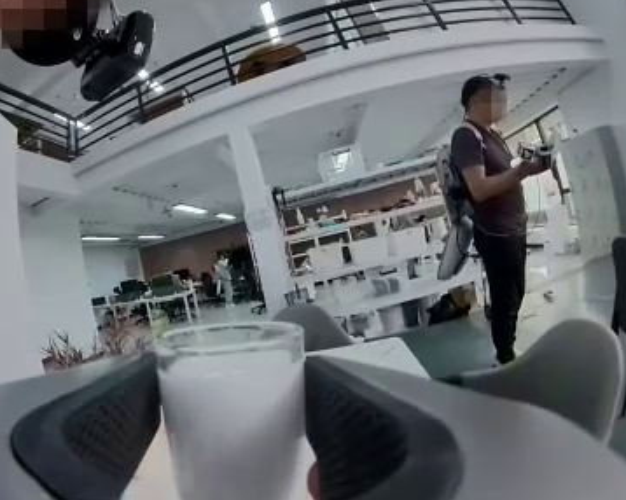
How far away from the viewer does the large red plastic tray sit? I'd need a view that shows the large red plastic tray, and this one doesn't.
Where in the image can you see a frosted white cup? (226, 432)
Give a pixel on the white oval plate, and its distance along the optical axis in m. This image doesn't seem to have a white oval plate in it.
